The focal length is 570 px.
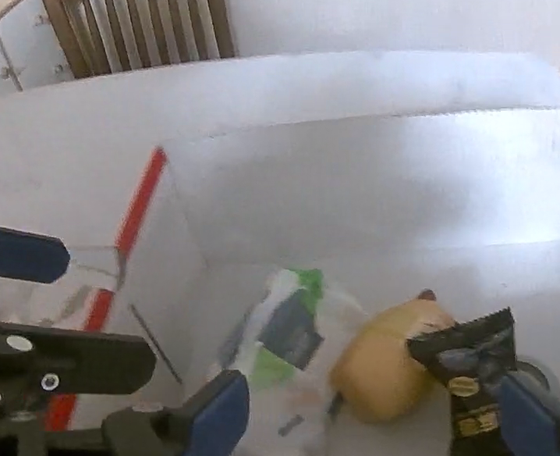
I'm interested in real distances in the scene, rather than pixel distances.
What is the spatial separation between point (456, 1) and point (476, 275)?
1.02 m

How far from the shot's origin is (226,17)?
3.937 feet

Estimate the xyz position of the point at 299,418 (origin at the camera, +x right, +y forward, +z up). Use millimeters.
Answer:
(8, 281, -94)

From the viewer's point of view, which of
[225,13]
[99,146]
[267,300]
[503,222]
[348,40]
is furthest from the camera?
[348,40]

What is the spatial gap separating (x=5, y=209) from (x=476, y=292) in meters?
0.45

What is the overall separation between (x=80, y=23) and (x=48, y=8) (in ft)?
0.30

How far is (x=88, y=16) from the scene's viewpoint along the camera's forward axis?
1272mm

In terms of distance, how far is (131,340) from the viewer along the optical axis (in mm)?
157

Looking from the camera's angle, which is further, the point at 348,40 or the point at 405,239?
the point at 348,40

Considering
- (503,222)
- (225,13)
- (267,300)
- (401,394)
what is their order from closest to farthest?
(401,394) < (267,300) < (503,222) < (225,13)

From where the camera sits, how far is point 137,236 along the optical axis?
0.30 metres

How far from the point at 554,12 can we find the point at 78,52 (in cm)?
111.4

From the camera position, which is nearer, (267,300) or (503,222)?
(267,300)

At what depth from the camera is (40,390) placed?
12.7cm

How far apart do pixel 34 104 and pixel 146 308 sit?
20.12 inches

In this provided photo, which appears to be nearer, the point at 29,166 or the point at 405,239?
the point at 405,239

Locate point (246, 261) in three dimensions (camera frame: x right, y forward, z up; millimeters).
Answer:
(-24, 402, -23)

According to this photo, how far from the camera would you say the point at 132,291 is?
0.29m

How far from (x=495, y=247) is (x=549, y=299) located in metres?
0.05

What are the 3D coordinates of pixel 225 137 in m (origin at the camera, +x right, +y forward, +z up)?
(-0.032, 0.335, 0.052)

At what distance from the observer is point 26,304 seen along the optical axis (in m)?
0.43

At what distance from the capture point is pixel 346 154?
334mm

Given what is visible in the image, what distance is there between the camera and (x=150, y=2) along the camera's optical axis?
124.7 cm
